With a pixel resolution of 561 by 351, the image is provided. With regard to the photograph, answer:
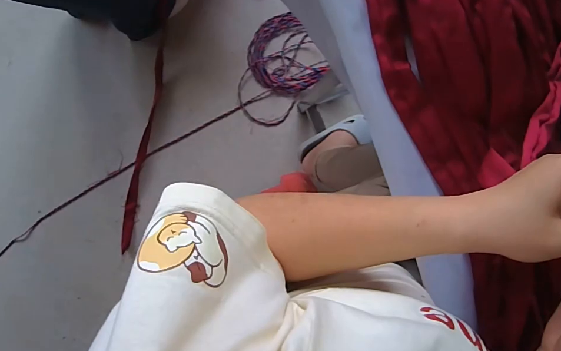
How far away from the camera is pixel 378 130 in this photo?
0.35m

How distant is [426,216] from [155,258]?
0.17 m

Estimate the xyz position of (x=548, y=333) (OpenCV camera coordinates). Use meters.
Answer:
(0.232, 0.141, 0.228)

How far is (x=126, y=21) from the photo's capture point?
90.6 cm

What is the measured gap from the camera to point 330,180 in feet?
2.68

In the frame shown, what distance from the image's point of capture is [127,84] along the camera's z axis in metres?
1.03

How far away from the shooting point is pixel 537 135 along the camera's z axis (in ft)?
0.89

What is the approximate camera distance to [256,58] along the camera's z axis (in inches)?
41.61

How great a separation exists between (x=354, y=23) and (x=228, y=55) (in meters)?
0.80

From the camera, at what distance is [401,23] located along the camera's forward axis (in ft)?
1.03

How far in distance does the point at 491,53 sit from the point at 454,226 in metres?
0.17

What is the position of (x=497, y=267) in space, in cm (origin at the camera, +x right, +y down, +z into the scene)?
(23.1, 10.1, 32.8)

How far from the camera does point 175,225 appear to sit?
18.9 centimetres

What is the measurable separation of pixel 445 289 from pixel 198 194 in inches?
11.70

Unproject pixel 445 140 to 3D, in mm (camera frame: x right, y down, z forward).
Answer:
(164, -33, 332)

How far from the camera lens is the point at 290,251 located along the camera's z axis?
0.28 metres

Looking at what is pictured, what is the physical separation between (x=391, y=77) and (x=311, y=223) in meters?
0.16
